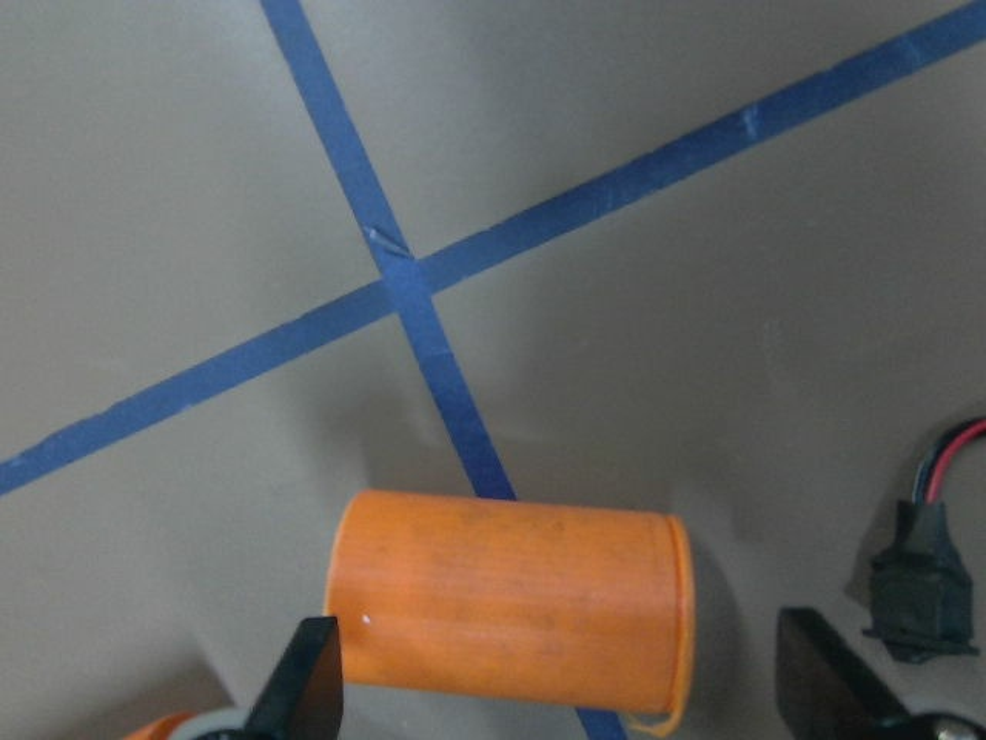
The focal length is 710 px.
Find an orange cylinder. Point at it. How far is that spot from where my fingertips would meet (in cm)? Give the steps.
Where the fingertips would meet: at (552, 629), depth ≈ 16.0 cm
Orange cylinder: at (560, 605), depth ≈ 15.6 cm
Ahead = object depth - fingertip depth = 15.6 - 16.0 = -0.4 cm
Right of the fingertips ≈ 0.1 cm
Down from the fingertips ≈ -0.7 cm
Total distance = sqrt(ahead^2 + right^2 + down^2) = sqrt((-0.4)^2 + 0.1^2 + (-0.7)^2) = 0.8 cm
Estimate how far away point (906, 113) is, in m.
0.180
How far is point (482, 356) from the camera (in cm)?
19.5
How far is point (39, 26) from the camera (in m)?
0.196
